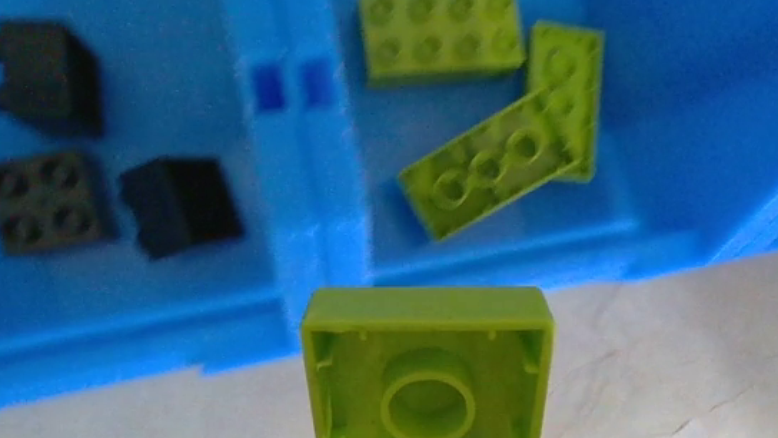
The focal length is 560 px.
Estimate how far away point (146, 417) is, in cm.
22.0
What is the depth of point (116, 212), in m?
0.21
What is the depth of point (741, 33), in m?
0.17
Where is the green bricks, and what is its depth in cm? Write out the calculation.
Pixel: (441, 33)
Edge pixels: (362, 38), (520, 30)
Size in the image = √((520 − 362)² + (38 − 30)²) = 158 px
Real size ≈ 6.5 cm
Distance = focal length × real size ÷ size in the image = 560 × 6.5 ÷ 158 = 23.0 cm
